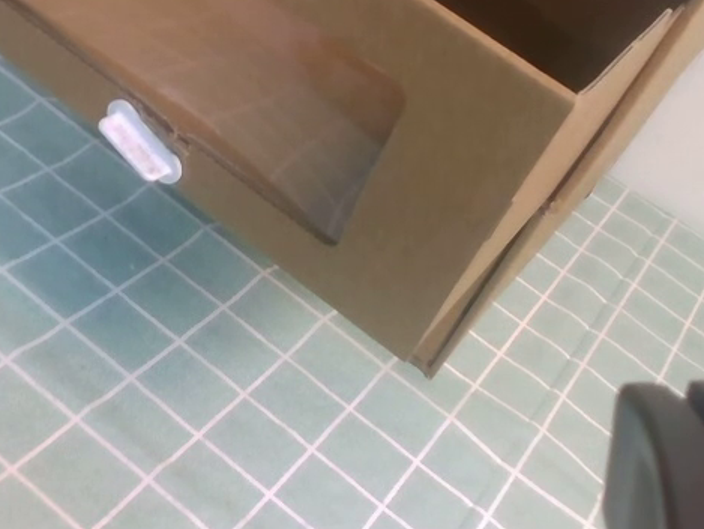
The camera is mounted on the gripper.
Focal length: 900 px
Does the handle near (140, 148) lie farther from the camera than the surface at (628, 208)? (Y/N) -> N
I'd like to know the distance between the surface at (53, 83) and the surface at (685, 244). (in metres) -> 0.557 m
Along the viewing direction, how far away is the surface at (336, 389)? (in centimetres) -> 51.5 cm
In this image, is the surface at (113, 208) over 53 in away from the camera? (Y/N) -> N
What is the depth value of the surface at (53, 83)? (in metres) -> 0.375 m
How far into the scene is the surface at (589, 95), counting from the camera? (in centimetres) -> 27.3 cm
